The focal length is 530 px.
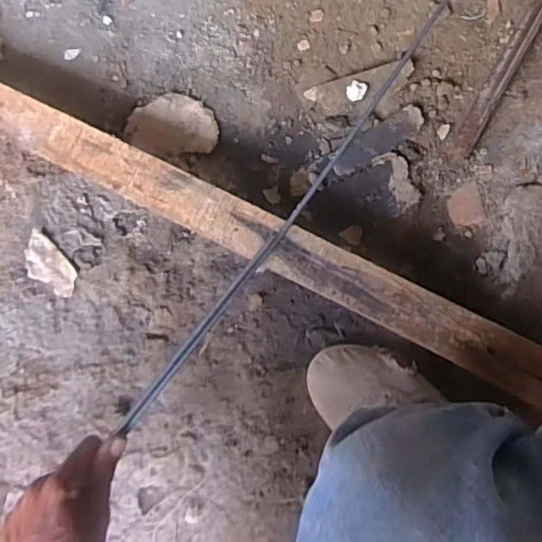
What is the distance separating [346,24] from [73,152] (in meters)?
0.363

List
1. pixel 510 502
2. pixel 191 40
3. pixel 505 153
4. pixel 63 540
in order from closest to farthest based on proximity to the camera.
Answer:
pixel 510 502 → pixel 63 540 → pixel 505 153 → pixel 191 40

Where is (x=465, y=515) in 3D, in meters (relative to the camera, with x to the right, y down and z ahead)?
(0.065, 0.076, 0.185)

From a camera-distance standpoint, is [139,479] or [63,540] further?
[139,479]

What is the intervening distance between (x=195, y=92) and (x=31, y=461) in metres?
0.451

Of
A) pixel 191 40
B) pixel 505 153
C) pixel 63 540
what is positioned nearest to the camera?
pixel 63 540

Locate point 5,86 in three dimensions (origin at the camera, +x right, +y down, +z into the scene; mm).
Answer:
(-304, -222, 625)

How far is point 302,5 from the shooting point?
0.628m

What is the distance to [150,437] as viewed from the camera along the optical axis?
0.688m

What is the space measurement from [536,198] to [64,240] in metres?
0.544

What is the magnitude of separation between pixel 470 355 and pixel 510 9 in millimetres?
431

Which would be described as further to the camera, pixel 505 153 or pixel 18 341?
pixel 18 341

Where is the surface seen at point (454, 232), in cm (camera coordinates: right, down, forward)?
(21.9, -5.0, 60.5)

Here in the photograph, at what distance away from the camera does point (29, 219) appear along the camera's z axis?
66.1 cm

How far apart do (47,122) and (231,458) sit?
0.438m

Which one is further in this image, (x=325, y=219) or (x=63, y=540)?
(x=325, y=219)

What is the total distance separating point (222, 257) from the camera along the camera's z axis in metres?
0.660

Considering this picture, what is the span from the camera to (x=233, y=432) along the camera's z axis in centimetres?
67.9

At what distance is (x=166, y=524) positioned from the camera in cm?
70.0

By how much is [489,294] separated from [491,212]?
95mm

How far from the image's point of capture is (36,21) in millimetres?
666

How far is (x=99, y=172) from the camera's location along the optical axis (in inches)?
23.84

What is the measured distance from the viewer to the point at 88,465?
54.5 centimetres
